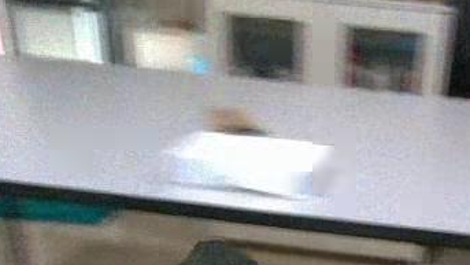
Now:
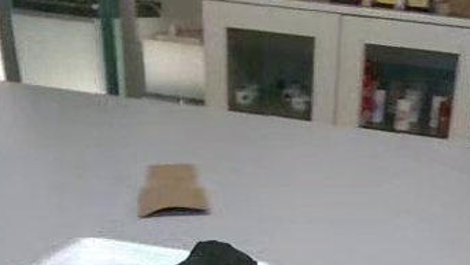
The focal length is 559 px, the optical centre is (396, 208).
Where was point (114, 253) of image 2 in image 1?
[231, 144]
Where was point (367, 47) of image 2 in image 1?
[348, 29]
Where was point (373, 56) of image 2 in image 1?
[353, 37]
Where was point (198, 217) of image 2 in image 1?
[262, 136]
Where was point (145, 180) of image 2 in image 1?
[214, 117]
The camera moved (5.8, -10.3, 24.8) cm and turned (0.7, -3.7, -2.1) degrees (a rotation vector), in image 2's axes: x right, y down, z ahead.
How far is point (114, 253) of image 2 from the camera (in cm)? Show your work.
Same point in image 1: (231, 144)
Lens distortion: small
With the camera's turn undone = (231, 144) rotated by (-0.7, 3.7, 2.1) degrees = (272, 147)
Shift in x = 272 - 114 = 158 px
Pixels from centre = 272 - 396 = -124 px
Depth = (focal length * move right - pixels from centre * move ahead) / shift = (559 * 5.8 - (-124) * 24.8) / 158 = (3242.2 - (-3075.2)) / 158 = 6317.4 / 158 = 40.0 cm
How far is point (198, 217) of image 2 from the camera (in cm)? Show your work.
Same point in image 1: (262, 136)
Lens distortion: small
With the camera's turn undone = (262, 136) rotated by (-0.7, 3.7, 2.1) degrees = (302, 140)
Shift in x = 302 - 198 = 104 px
Pixels from centre = 302 - 396 = -94 px
Depth = (focal length * move right - pixels from centre * move ahead) / shift = (559 * 5.8 - (-94) * 24.8) / 104 = (3242.2 - (-2331.2)) / 104 = 5573.4 / 104 = 53.6 cm
